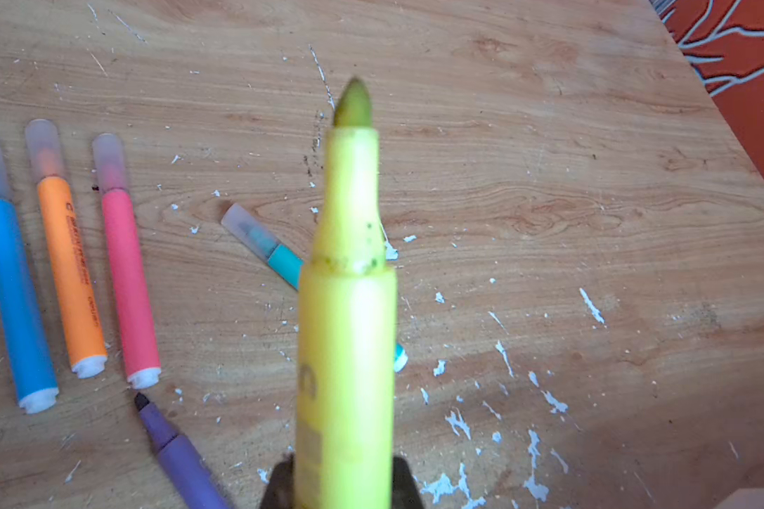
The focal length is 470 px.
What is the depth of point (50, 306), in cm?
23.3
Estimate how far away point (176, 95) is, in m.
0.316
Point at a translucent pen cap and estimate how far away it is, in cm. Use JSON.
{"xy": [44, 137], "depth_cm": 26.1}
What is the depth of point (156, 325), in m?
0.247
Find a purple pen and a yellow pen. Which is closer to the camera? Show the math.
Purple pen: at (180, 459), depth ≈ 21.3 cm
Yellow pen: at (348, 283), depth ≈ 6.6 cm
Comparison: 6.6 < 21.3
Answer: yellow pen
